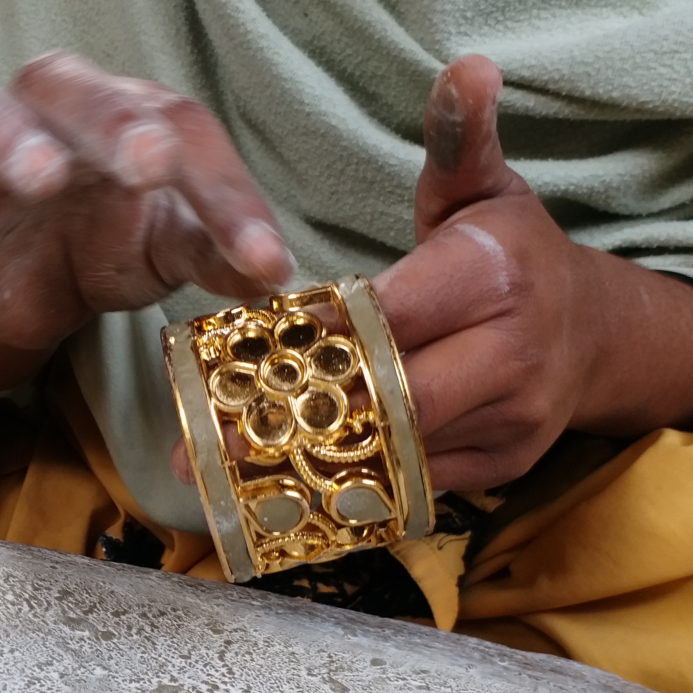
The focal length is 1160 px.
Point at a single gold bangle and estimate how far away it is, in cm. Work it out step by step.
Location: (299, 430)
Endpoints: (263, 309), (338, 554)
Span in the image = √((338 - 263)² + (554 - 309)²) = 256 px
True span ≈ 6.7 cm
Depth = focal length · true span / span in the image = 1160 · 6.7 / 256 = 30.4 cm
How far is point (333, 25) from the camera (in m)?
0.415
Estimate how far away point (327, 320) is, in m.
0.308
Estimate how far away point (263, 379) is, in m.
0.302
